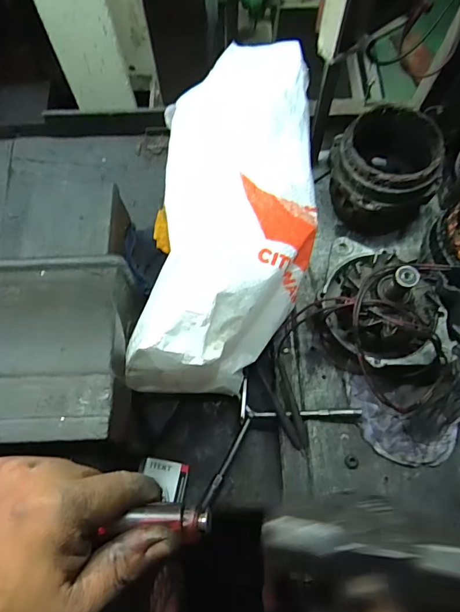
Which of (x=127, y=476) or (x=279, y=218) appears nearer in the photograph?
(x=127, y=476)

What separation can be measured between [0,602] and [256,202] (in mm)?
349

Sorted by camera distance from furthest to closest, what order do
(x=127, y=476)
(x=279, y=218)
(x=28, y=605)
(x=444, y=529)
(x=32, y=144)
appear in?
1. (x=32, y=144)
2. (x=444, y=529)
3. (x=279, y=218)
4. (x=127, y=476)
5. (x=28, y=605)

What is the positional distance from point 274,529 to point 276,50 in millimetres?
518

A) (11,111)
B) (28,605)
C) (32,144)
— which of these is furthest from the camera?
(11,111)

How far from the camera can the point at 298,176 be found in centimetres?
45.1

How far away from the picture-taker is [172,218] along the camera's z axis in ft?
1.645

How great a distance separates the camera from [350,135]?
0.525m

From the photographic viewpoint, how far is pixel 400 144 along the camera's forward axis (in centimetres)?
57.1

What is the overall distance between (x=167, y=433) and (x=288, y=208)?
314mm

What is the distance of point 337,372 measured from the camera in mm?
541

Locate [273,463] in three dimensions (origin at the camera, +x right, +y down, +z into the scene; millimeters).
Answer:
(55, 198, 531)

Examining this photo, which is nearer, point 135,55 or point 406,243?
point 406,243

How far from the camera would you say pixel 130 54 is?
102.3cm

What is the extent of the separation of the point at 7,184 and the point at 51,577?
25.77 inches

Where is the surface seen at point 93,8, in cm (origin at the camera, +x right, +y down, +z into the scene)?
(-20.7, -45.1, 64.0)

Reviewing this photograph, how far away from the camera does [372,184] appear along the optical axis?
20.02 inches

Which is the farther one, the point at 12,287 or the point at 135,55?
the point at 135,55

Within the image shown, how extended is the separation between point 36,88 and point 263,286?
908 mm

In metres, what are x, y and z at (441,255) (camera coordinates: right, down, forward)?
(0.244, -0.058, 0.488)

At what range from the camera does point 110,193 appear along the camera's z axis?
500 mm

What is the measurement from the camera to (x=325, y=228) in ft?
2.013

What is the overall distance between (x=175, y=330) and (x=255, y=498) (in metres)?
0.285
